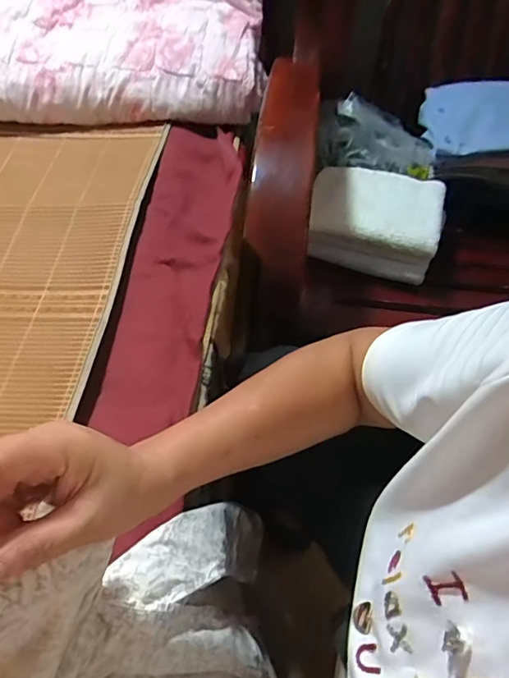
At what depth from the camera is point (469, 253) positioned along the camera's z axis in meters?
0.84

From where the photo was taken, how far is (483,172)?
85.6cm

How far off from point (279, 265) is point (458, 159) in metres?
0.43

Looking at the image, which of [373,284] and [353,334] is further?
[373,284]

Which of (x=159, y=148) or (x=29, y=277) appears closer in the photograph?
(x=29, y=277)

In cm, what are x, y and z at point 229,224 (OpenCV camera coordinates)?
(-3.3, -15.1, 69.0)

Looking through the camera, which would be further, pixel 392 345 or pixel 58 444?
pixel 392 345

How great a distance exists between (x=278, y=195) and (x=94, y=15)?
493 mm

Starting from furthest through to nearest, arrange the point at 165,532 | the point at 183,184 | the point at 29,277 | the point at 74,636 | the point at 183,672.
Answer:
the point at 183,184, the point at 29,277, the point at 165,532, the point at 183,672, the point at 74,636

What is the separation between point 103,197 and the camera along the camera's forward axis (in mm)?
667

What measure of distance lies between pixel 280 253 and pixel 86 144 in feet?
1.21

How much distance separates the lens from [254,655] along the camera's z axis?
514 millimetres

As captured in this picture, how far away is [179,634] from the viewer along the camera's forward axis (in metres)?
0.44

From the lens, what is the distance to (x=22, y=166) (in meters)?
0.73

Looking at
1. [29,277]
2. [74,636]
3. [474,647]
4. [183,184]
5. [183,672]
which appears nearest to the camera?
[474,647]

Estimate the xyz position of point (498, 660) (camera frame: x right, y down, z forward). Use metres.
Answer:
(0.127, 0.168, 0.274)

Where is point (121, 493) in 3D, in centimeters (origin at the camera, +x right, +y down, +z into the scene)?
(-8.0, 9.4, 31.9)

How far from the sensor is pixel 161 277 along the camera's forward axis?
0.61 meters

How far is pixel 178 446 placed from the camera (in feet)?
1.19

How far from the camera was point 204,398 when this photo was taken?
573 millimetres

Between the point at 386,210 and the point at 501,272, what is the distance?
0.21 m

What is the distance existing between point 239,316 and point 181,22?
18.40 inches

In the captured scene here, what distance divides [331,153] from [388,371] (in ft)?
2.20
